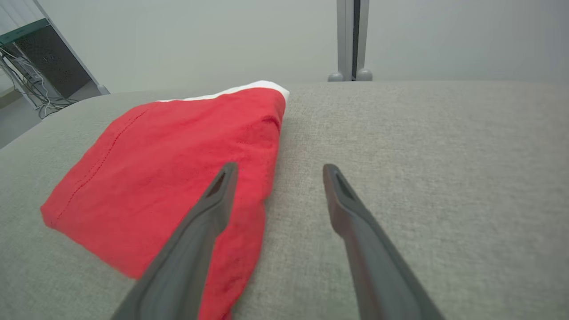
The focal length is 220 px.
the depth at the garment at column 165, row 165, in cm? 14.9 cm
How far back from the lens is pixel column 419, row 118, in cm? 19.8 cm
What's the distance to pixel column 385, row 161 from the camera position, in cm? 16.5 cm
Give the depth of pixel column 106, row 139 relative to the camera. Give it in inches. 7.3 in
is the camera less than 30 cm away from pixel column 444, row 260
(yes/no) Yes
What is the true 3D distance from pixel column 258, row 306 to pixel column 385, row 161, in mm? 129 mm
